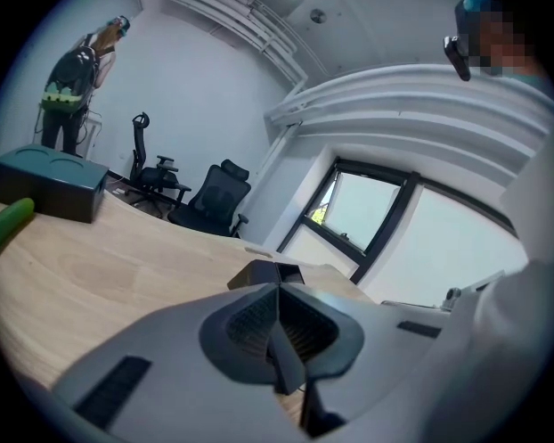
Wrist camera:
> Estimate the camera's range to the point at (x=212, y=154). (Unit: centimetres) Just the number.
166.8
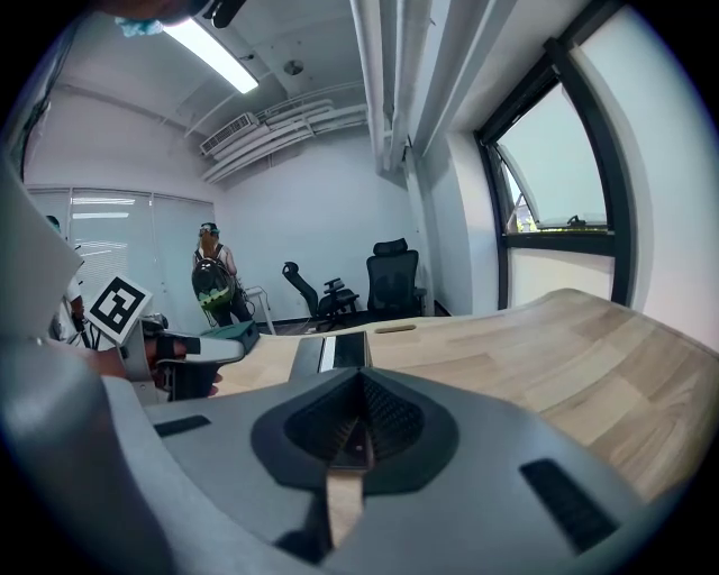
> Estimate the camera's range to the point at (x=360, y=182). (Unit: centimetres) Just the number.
200.8
